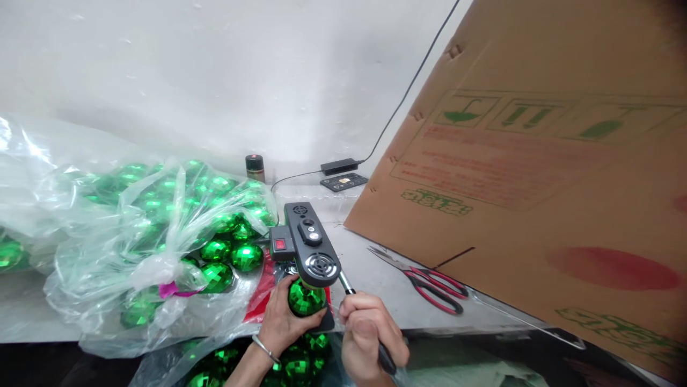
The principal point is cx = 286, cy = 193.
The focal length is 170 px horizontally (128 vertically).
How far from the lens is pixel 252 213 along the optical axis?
38.7 centimetres

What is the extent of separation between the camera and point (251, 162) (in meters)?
0.569

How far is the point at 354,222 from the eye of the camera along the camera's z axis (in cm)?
47.6

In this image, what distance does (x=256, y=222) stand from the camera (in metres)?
0.373

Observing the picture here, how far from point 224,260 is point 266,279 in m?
0.113

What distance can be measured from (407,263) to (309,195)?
338 millimetres

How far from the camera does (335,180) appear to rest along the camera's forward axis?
1.768 ft

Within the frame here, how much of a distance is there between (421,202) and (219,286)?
465 mm

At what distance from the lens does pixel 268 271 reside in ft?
1.255

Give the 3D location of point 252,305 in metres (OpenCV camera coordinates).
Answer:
(-0.066, 0.290, 0.328)

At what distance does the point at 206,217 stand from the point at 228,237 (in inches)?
4.65

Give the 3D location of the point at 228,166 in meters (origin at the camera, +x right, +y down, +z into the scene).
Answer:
(-0.249, -0.149, 0.717)

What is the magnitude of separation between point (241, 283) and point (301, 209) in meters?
0.276

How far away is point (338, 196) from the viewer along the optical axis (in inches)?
19.30

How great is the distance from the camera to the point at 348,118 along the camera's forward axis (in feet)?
1.975

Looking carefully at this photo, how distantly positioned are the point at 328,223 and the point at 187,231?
0.400 m

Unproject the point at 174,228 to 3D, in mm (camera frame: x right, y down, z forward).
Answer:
(-209, 86, 313)

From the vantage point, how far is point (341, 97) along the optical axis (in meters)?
0.554
